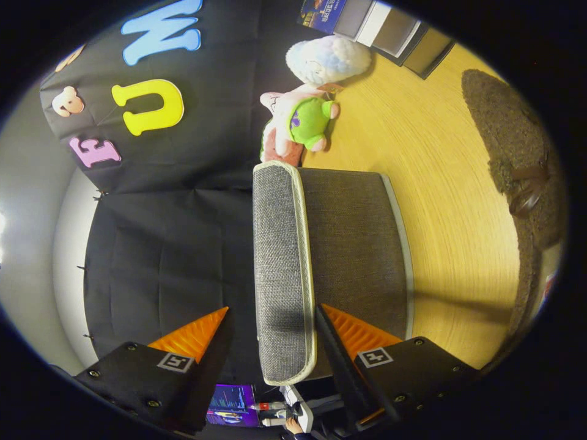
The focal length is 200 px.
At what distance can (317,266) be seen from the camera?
0.565 feet

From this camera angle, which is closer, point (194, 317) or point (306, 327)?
point (306, 327)

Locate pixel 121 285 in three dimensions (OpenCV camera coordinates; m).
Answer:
(-0.977, 0.424, 0.775)

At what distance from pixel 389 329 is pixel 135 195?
57.81 inches

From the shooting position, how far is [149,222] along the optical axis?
96.1cm

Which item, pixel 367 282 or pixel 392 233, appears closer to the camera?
pixel 367 282

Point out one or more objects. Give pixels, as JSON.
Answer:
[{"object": "rug", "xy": [509, 140]}, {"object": "brown shoe", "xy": [526, 192]}]

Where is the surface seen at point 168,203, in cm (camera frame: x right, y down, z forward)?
(-73.7, -11.9, 102.4)

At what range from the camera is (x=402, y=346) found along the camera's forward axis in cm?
6.6

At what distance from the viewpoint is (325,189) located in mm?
209

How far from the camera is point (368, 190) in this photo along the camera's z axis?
225mm

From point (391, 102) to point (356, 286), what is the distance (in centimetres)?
25.9

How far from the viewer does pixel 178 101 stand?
53.6 cm

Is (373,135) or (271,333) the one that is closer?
(271,333)

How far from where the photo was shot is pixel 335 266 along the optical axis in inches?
6.96

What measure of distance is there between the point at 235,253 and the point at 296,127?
2.515ft

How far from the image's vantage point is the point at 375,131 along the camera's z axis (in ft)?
0.823

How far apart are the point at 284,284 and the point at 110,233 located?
1.372 metres
